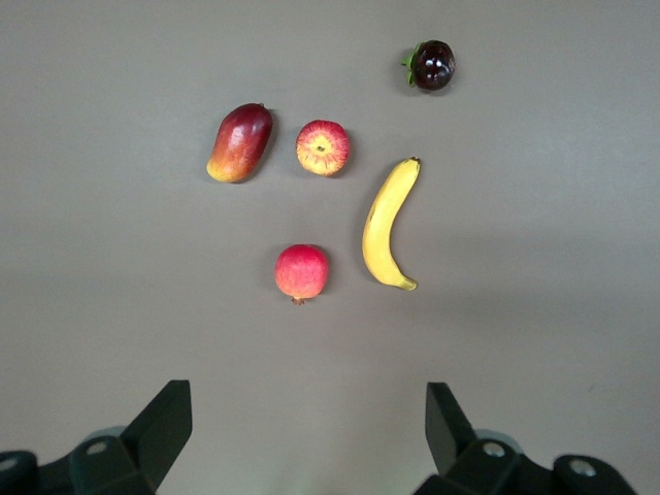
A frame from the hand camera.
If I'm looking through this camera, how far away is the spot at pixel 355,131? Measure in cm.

57.9 cm.

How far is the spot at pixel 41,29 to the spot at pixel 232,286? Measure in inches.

18.5 in.

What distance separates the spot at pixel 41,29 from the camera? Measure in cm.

58.6 cm.

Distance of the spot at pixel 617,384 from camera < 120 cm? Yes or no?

Yes.

